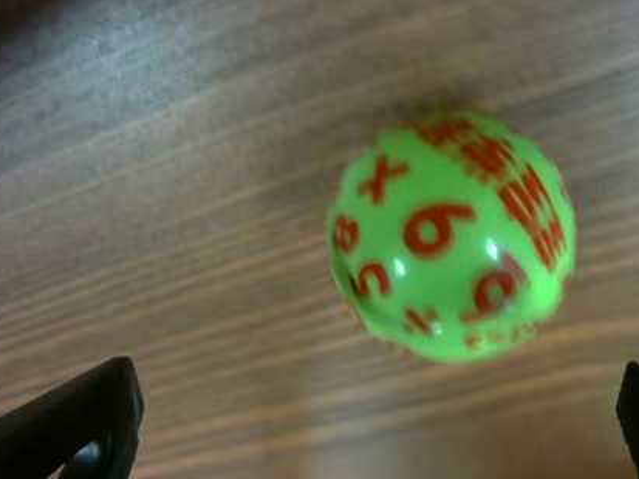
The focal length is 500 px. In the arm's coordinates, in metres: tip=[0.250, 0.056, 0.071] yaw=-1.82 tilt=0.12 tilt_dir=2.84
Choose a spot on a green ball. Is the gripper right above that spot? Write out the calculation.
Green ball: pixel (454, 223)
Spot straight below the gripper: (393, 311)
Offset right in the image ≈ 0.012 m
Offset up in the image ≈ 0.021 m
Image right, in the arm's axes = (cos(yaw), sin(yaw)) = (cos(-1.82), sin(-1.82)) = (-0.247, -0.969)
Image up, in the arm's axes = (-sin(yaw), cos(yaw)) = (0.969, -0.247)
Move = offset right × image right + offset up × image up = 0.012 × (-0.247, -0.969) + 0.021 × (0.969, -0.247) = (0.017, -0.017) m
Goal = tip + move = (0.250, 0.056) + (0.017, -0.017) = (0.267, 0.039) m
Length of the move = √(0.017² + (-0.017)²) = 0.024 m
Lined up (within 0.02 m)? 0.024 ≥ 0.02, so no
